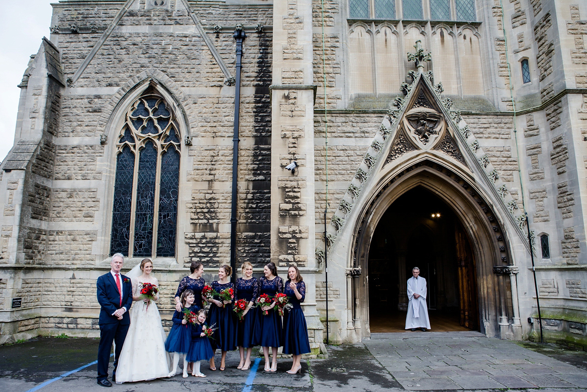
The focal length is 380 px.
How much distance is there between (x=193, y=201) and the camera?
9180mm

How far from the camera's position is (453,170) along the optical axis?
9250 millimetres

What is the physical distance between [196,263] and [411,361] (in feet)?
13.6

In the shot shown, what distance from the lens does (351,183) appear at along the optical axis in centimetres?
906

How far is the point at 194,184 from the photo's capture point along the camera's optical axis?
9.27 meters

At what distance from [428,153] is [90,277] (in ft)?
28.4

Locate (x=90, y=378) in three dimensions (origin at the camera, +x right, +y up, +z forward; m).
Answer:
(-2.92, -2.62, 5.49)

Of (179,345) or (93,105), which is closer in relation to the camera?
(179,345)

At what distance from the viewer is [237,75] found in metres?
9.64

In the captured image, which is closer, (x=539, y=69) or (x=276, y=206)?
(x=276, y=206)

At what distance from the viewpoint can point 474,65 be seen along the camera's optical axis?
10.1 meters

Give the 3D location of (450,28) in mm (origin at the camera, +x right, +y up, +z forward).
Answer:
(4256, 4548, 10328)

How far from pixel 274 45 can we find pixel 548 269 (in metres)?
8.01

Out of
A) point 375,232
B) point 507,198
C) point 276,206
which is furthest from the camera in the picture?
point 375,232

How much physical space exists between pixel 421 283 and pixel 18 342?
31.6 feet

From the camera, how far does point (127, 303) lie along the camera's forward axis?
544 centimetres

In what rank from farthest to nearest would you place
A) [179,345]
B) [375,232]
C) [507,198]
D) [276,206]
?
[375,232], [507,198], [276,206], [179,345]

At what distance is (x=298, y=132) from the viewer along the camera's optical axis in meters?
7.93

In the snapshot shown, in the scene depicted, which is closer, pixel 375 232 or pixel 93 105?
pixel 93 105

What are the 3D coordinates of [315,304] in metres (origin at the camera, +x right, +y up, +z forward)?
(0.42, -2.06, 7.22)

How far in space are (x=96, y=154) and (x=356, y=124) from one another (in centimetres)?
661

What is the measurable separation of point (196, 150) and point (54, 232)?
13.0 feet

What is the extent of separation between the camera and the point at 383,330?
10.1 meters
